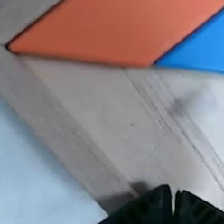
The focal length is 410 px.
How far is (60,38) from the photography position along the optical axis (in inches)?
4.49

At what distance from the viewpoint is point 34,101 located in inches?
4.77

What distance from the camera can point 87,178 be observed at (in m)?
0.125

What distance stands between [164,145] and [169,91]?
0.054 feet

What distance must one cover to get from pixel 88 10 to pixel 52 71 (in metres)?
0.020

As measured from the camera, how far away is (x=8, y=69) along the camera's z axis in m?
0.120

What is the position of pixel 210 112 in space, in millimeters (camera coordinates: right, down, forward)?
(30, 0, 122)

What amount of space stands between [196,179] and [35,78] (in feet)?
0.184

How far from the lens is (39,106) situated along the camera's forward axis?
0.121 meters

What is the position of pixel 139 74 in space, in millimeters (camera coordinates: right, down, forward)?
(8, -11, 120)

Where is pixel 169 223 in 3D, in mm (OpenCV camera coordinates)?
(16, 33, 117)

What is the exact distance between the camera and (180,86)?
0.396 ft

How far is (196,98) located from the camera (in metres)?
0.121

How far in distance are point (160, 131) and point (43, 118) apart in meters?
0.034

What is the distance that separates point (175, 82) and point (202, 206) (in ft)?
0.122

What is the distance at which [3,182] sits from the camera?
0.413 ft

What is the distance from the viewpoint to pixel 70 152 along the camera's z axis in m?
0.124

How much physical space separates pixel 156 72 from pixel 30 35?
0.035 m
